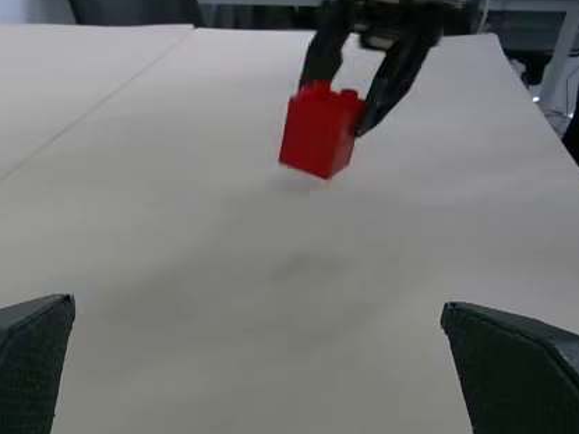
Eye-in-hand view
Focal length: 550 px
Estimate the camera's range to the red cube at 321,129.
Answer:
31.2 cm.
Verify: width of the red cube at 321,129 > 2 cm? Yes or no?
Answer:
Yes
